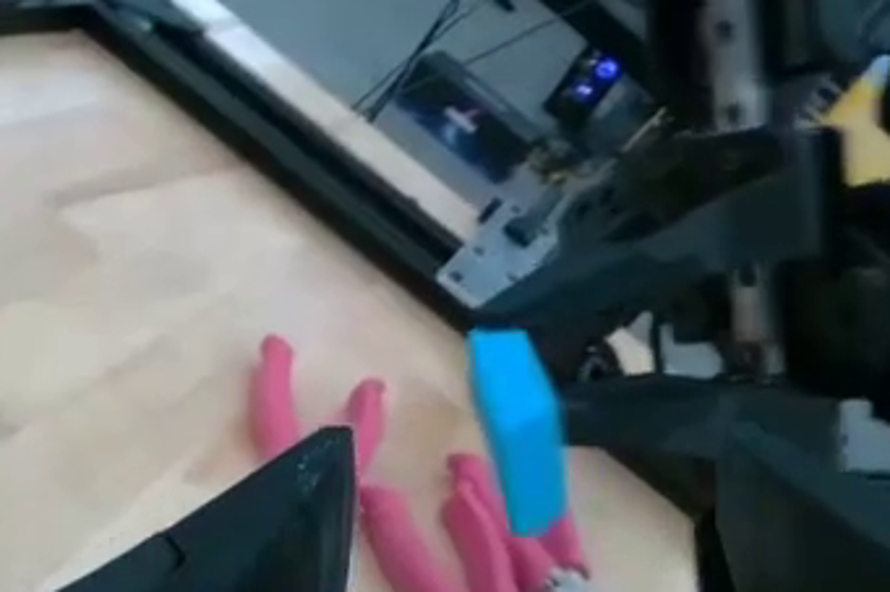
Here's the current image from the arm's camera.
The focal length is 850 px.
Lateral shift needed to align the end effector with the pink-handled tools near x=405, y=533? 0.030 m to the left to line up with the pink-handled tools near x=405, y=533.
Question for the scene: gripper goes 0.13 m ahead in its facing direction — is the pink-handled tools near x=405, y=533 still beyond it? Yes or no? yes
